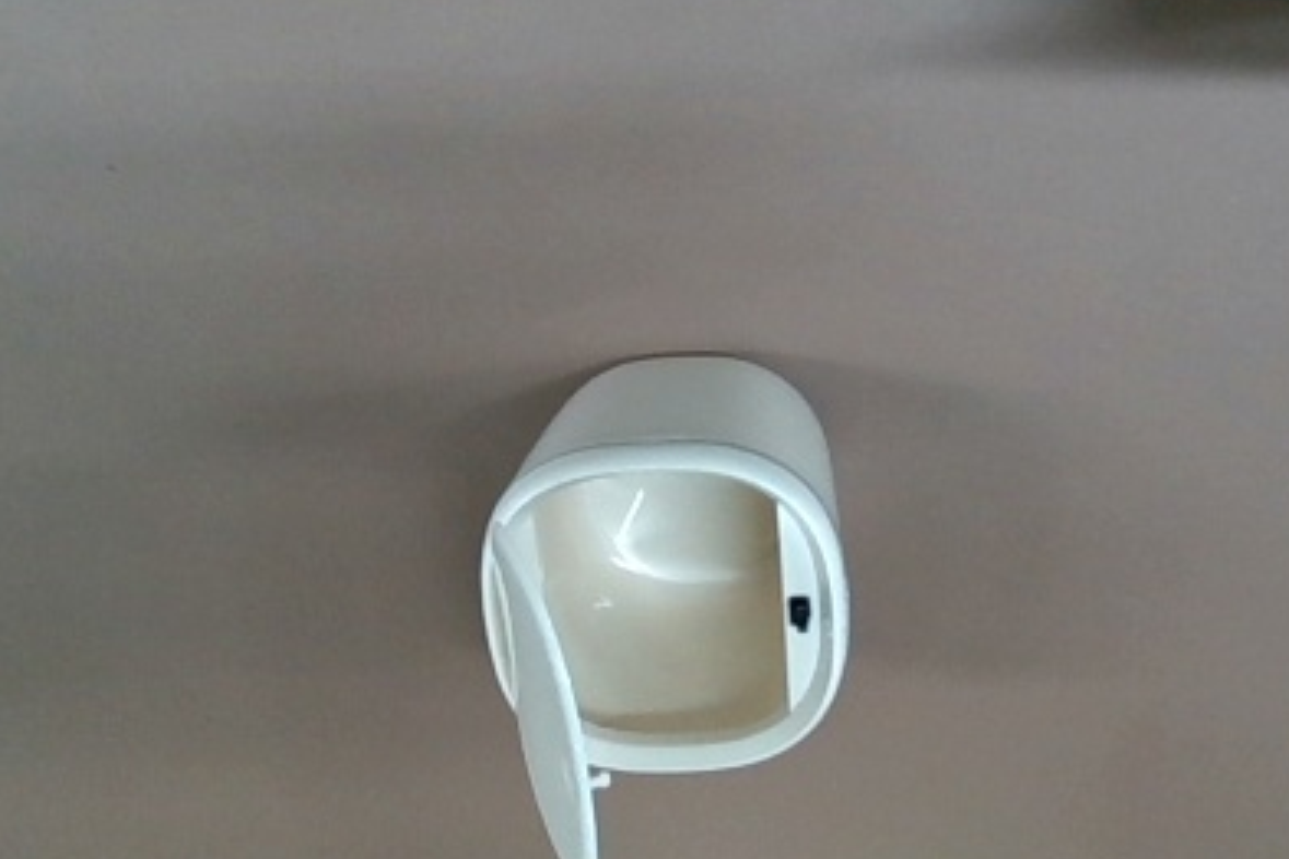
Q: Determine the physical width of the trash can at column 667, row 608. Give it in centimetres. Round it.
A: About 14cm
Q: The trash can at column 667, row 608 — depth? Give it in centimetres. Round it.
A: About 59cm
